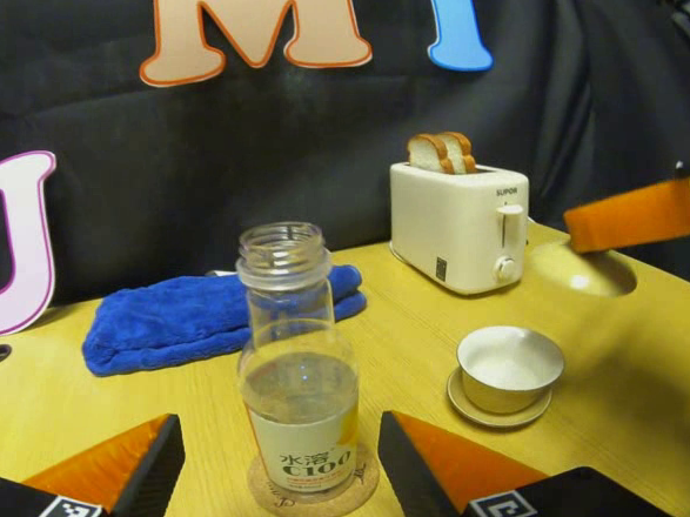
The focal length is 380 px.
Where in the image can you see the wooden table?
(644, 418)

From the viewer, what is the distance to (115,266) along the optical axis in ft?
1.597

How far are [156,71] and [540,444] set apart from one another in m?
0.608

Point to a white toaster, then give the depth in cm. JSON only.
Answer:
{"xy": [460, 209], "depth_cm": 40.8}

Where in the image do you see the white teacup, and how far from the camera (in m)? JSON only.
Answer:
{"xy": [509, 366], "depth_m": 0.269}

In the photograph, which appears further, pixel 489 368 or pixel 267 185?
pixel 267 185

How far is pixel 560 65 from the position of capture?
1.914ft

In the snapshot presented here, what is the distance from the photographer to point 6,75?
0.947 ft

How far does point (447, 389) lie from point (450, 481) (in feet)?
0.705

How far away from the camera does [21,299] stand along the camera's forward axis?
1.247 feet

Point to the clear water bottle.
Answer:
(300, 382)

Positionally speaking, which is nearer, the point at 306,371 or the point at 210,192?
the point at 306,371

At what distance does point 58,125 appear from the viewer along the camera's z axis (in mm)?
363

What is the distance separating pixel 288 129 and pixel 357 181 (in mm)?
147

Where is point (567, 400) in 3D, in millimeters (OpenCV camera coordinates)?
(196, 134, 261)

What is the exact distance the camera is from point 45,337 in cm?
37.5

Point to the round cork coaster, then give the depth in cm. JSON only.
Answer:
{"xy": [314, 498], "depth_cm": 18.0}

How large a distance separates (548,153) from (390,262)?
431mm

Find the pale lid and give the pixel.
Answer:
(582, 268)

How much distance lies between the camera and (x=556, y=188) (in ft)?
2.284

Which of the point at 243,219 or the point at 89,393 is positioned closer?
the point at 89,393

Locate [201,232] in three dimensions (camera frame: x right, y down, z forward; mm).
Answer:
(-212, -45, 529)

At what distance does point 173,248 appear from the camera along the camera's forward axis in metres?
0.520
